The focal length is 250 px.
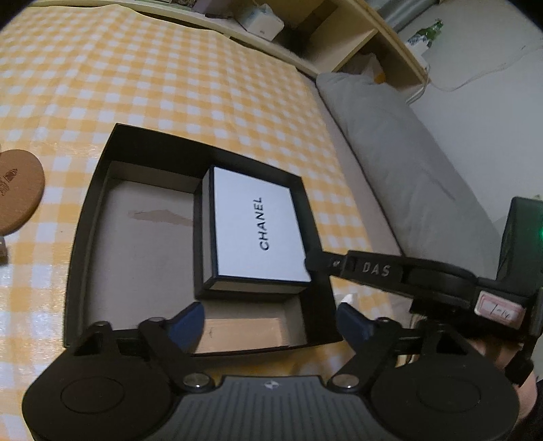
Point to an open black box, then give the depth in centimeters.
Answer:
(85, 237), 14.3 centimeters

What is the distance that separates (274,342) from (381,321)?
14.5 cm

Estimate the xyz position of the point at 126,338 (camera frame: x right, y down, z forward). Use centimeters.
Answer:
(-5.6, 3.5, 8.1)

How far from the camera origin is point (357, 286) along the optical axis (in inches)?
13.68

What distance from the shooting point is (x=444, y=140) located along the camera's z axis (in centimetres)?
67.1

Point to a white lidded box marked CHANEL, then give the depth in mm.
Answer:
(255, 227), 216 mm

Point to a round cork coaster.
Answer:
(17, 193)

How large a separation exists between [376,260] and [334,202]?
279 millimetres

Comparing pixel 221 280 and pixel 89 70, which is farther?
pixel 89 70

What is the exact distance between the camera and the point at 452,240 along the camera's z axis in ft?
1.386

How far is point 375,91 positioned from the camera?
0.581 meters

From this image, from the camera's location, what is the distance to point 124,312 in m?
0.167

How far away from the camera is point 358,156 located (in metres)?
0.543

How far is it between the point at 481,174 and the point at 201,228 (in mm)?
850

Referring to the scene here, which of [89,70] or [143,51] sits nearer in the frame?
[89,70]

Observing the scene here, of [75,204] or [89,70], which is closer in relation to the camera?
[75,204]

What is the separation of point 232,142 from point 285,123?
153mm

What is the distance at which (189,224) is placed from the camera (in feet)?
0.777

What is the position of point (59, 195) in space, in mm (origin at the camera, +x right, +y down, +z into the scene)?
(-193, -48, 167)

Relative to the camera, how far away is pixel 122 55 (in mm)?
261
